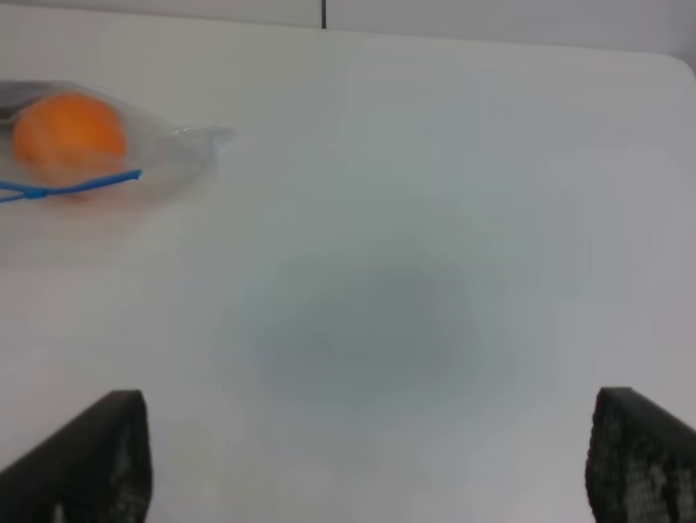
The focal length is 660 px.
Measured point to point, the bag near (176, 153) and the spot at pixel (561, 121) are 0.32 m apart.
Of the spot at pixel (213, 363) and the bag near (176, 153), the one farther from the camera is the bag near (176, 153).
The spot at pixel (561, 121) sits 0.56 m from the camera.
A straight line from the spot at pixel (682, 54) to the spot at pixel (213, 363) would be 0.54 m long.
